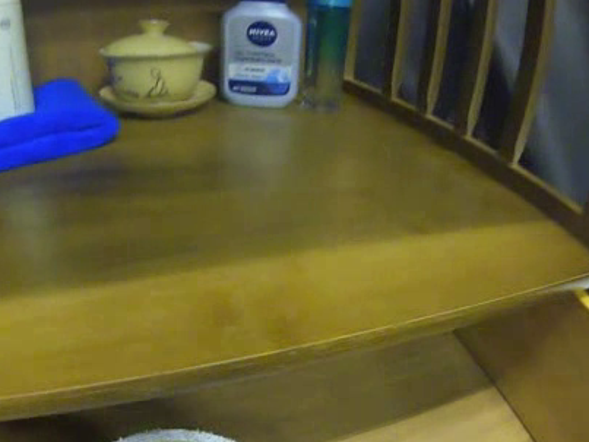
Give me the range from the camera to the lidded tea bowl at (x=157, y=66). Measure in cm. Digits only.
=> 30
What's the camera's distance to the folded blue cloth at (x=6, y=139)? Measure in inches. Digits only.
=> 10
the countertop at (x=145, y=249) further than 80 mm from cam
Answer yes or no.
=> Yes.
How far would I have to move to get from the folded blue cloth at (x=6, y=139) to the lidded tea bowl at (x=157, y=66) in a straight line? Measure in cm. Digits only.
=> 11
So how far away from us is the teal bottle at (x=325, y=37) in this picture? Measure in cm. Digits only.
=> 36
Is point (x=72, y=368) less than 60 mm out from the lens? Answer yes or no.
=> No.
